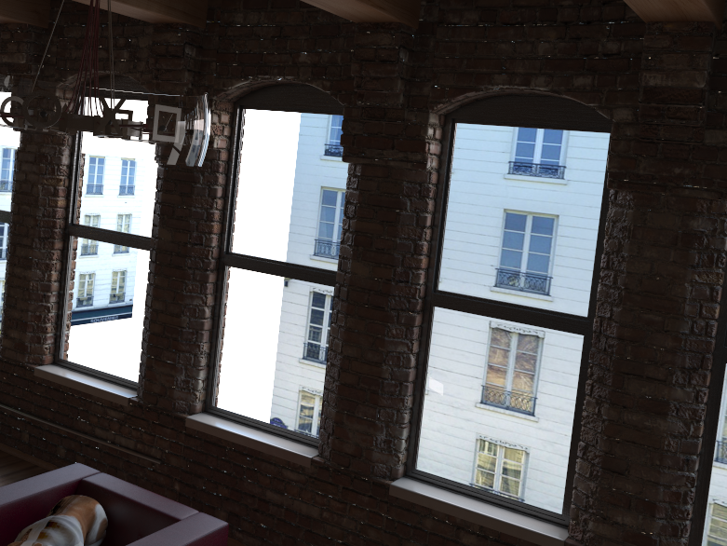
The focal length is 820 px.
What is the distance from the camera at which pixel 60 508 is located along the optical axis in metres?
3.99

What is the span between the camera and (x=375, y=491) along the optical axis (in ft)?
15.1

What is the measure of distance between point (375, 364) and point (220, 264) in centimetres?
133

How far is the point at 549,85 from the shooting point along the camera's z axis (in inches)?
156

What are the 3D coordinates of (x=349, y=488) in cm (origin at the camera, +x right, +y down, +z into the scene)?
(-8, 120, 471)

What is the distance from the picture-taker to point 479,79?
4127 millimetres

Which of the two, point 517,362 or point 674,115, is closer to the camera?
point 674,115

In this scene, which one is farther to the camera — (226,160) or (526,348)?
(226,160)

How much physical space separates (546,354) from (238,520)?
2.17 m

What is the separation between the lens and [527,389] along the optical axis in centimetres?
433

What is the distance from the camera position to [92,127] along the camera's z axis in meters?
2.26

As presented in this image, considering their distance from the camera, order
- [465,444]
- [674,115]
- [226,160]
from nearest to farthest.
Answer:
[674,115]
[465,444]
[226,160]

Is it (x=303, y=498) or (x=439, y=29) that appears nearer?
(x=439, y=29)

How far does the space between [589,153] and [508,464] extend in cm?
166

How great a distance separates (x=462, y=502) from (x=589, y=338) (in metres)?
1.10

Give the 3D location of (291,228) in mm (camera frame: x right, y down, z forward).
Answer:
(-440, -272, 5033)

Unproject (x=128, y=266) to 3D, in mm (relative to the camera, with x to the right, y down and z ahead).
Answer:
(-1633, -49, 5696)

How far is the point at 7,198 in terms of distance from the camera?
6.35 m

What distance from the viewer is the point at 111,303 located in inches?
228

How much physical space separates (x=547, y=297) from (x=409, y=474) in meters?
1.28

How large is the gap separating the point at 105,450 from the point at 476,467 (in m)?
2.63

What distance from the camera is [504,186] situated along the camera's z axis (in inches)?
171

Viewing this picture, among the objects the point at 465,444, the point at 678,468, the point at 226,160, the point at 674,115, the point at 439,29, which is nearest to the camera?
the point at 674,115
